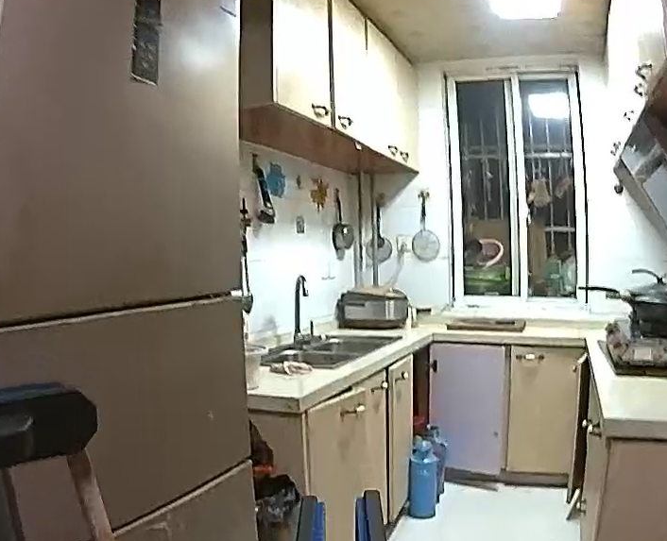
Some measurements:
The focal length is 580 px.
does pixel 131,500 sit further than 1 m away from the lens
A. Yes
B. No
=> B
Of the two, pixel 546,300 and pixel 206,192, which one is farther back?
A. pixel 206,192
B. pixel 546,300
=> B
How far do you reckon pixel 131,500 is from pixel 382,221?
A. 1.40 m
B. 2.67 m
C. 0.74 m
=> B
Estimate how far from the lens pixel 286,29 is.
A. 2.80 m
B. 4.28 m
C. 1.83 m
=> C
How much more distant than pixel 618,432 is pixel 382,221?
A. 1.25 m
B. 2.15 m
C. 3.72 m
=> B
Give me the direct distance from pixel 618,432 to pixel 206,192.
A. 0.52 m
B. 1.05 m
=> B
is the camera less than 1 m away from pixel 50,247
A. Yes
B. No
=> A
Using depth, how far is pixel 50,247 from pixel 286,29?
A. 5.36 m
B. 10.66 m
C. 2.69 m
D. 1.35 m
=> D
